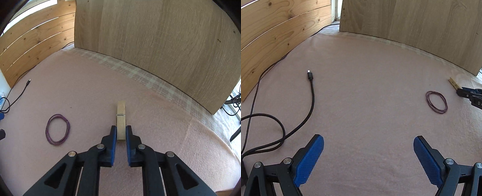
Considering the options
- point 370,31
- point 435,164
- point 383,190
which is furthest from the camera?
point 370,31

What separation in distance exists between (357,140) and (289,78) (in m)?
0.18

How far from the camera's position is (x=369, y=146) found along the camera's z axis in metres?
0.15

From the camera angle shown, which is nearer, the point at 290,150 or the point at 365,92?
the point at 290,150

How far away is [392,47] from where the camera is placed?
0.32 meters

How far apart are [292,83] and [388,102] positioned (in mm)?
183

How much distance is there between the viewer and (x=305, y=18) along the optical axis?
0.943 ft

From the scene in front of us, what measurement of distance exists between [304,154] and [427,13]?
1.386 ft

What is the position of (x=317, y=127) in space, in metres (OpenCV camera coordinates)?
(-0.062, 0.040, 0.158)

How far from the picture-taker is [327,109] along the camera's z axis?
0.18 m

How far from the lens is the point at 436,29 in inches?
10.89

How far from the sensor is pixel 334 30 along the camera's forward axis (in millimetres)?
382

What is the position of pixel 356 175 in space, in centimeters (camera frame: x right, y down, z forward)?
(-0.7, 9.2, 12.2)

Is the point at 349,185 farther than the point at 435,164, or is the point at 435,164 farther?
the point at 349,185

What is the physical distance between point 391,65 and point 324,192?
26.5cm

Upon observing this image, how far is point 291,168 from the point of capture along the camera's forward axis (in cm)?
6.1

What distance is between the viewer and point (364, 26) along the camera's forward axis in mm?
344

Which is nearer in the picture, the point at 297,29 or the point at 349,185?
the point at 349,185

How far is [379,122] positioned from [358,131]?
1.31 inches

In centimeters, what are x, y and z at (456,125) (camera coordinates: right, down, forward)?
(17.5, 5.0, 16.8)

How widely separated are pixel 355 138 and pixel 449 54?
1.300ft

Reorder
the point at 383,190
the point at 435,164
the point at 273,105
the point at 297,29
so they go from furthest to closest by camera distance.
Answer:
the point at 297,29, the point at 273,105, the point at 383,190, the point at 435,164

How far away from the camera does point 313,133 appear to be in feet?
0.49
